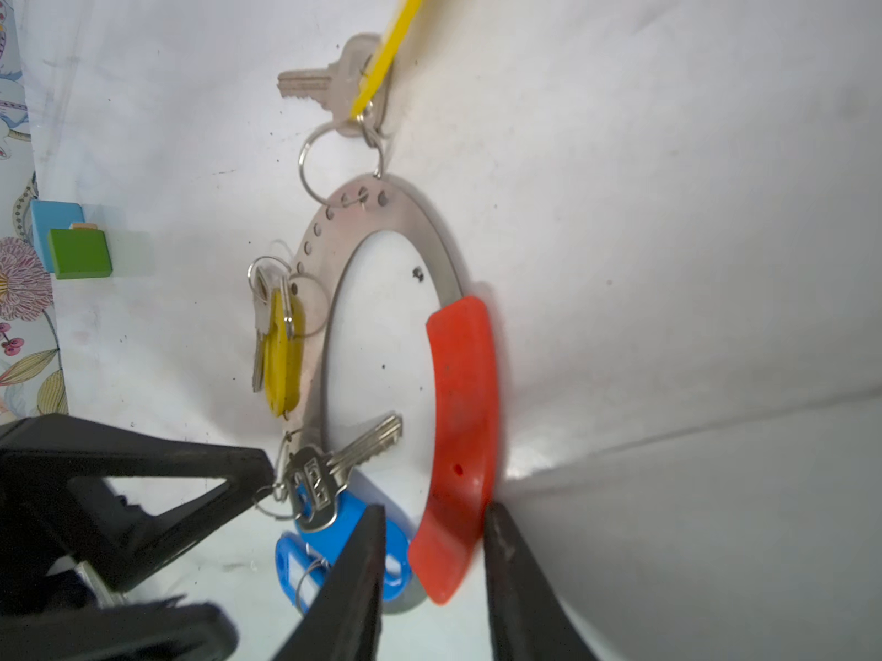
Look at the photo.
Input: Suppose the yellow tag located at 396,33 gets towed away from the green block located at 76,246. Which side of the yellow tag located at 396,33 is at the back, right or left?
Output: left
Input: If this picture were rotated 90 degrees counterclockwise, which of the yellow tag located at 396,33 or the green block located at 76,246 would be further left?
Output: the yellow tag
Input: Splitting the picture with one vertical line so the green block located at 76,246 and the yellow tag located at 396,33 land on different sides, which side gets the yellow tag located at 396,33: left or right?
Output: right
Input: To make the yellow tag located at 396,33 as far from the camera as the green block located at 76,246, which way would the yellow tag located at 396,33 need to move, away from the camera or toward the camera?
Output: away from the camera
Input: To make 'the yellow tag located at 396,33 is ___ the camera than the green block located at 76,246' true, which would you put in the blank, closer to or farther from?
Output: closer to
